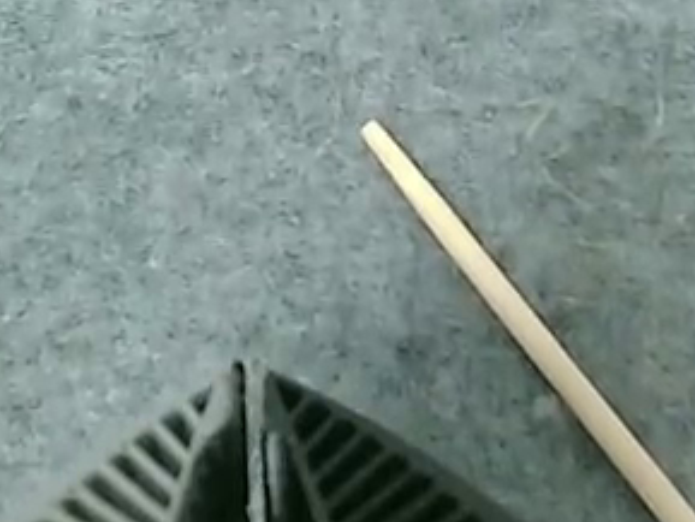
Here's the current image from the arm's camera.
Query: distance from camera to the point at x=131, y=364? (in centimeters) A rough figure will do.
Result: 19 cm.
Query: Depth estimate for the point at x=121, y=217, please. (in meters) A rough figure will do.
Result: 0.19 m.
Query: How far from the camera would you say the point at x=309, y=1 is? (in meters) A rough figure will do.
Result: 0.21 m.
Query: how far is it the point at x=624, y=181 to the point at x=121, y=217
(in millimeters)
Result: 91 mm.
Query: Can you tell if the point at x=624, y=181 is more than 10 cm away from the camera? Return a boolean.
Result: True
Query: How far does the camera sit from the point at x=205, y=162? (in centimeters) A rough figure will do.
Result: 20 cm.
